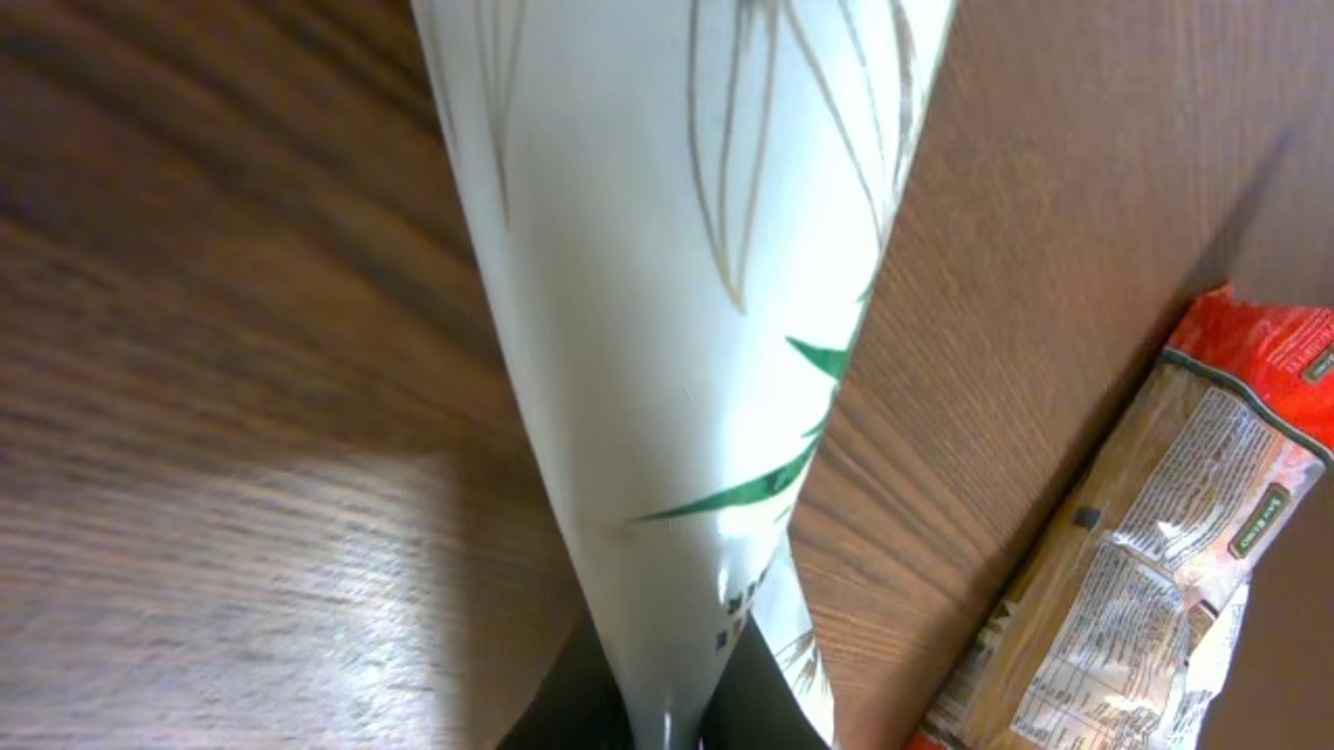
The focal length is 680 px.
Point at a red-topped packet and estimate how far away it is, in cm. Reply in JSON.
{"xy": [1091, 673], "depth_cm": 24.1}
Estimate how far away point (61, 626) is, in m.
0.072
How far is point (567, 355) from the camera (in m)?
0.067
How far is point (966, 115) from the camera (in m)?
0.140
